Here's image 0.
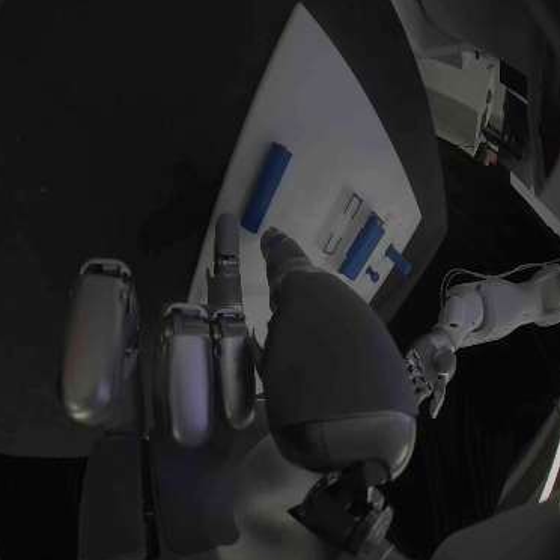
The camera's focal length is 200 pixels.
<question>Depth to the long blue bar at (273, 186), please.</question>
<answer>roughly 12.5 cm</answer>
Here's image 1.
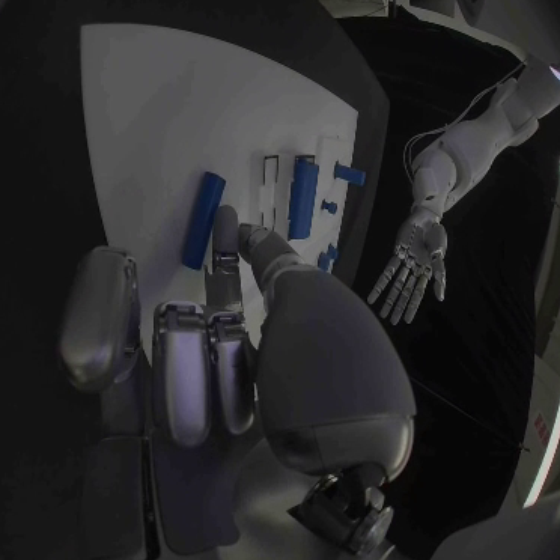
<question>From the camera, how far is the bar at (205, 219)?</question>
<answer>roughly 12.0 cm</answer>
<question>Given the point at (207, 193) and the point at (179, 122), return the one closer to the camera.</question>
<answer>the point at (179, 122)</answer>
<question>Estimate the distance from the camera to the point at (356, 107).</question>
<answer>roughly 30.3 cm</answer>
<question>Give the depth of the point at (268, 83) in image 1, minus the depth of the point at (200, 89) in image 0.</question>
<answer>5.1 cm</answer>
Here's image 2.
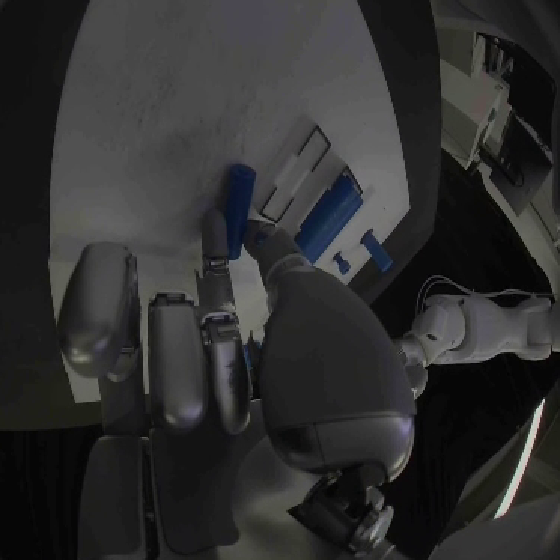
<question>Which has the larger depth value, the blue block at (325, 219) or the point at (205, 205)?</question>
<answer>the blue block at (325, 219)</answer>
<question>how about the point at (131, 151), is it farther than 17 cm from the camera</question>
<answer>no</answer>
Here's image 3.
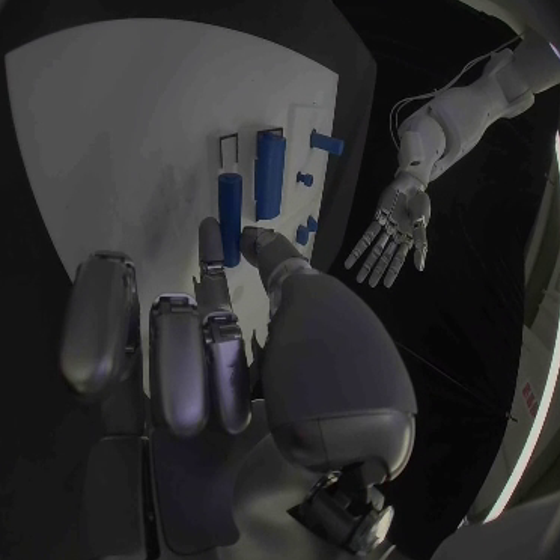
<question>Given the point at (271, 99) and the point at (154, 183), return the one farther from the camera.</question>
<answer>the point at (271, 99)</answer>
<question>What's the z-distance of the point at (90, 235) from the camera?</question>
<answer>roughly 8.0 cm</answer>
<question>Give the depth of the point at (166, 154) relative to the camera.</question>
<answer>roughly 10.7 cm</answer>
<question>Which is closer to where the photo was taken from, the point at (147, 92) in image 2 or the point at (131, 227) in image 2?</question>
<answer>the point at (147, 92) in image 2</answer>
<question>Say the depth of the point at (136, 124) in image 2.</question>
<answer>roughly 6.4 cm</answer>
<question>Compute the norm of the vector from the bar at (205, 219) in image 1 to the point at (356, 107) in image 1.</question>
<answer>roughly 33.8 cm</answer>
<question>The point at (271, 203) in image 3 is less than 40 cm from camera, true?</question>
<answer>yes</answer>
